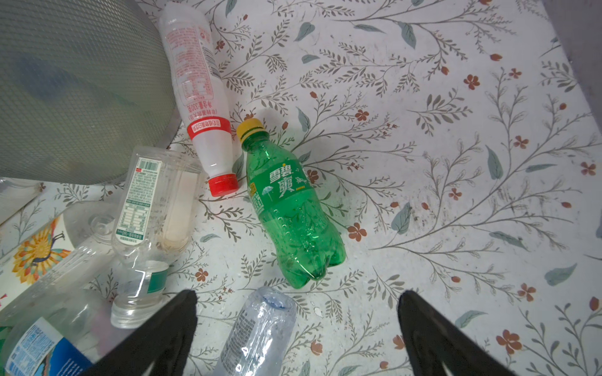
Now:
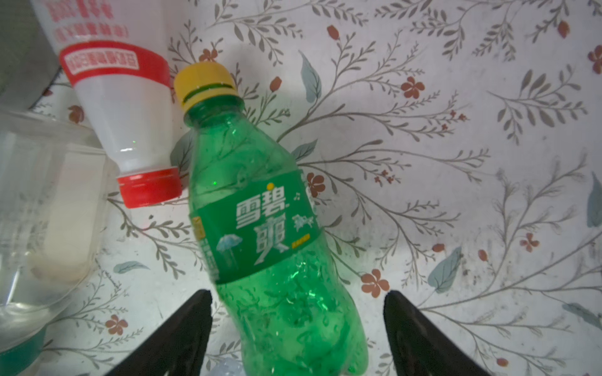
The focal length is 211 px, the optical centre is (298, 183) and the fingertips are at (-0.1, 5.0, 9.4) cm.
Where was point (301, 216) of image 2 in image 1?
[299, 178]
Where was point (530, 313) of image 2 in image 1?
[468, 241]
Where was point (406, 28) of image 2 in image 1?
[353, 85]
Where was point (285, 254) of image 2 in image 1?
[293, 192]
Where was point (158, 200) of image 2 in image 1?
[227, 191]
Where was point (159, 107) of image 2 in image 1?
[228, 143]
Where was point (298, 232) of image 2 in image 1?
[298, 184]
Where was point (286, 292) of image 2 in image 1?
[295, 211]
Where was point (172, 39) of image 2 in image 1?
[230, 112]
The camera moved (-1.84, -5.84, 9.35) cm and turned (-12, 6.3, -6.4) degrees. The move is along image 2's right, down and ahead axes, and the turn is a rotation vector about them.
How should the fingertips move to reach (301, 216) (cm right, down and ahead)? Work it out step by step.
Match in image 1: (299, 178)
Lens distortion: small
Without the rotation = (299, 178) rotated by (12, -6.3, 6.4) degrees = (278, 132)
Parallax in y = 132 - 216 = -84 px
Pixels from centre = 132 - 183 = -51 px
Depth = (focal length × move down - pixels from centre × move ahead) / parallax = (211 × (-5.84) - (-51) × 9.35) / (-84) = (-1232.24 - (-476.85)) / (-84) = -755.39 / (-84) = 9.0 cm
Right of the camera = (x - centre x) × depth / focal length = (301 - 298) × 9.0 / 211 = 0.1 cm
Down from the camera = (y - centre y) × depth / focal length = (216 - 183) × 9.0 / 211 = 1.4 cm
Offset = (right, down, depth) - fingertips = (0.1, 1.4, 9.0) - (-0.1, 5.0, 9.4) = (0.2, -3.6, -0.4) cm
Is that point where the fingertips would close? no
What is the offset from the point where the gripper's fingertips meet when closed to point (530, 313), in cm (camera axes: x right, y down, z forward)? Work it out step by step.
Match in image 1: (468, 241)
Lens distortion: small
Without the rotation = (468, 241) rotated by (12, -6.3, 6.4) degrees = (423, 208)
Parallax in x = 423 - 530 = -107 px
Pixels from centre = 423 - 298 = 125 px
Depth = (focal length × move right - pixels from centre × move ahead) / parallax = (211 × (-1.84) - 125 × 9.35) / (-107) = (-388.24 - 1168.75) / (-107) = -1556.99 / (-107) = 14.6 cm
Right of the camera ≈ 16.1 cm
Down from the camera ≈ 8.5 cm
Offset = (right, down, depth) - fingertips = (16.1, 8.5, 14.6) - (-0.1, 5.0, 9.4) = (16.2, 3.5, 5.2) cm
Is that point where the fingertips would close? no
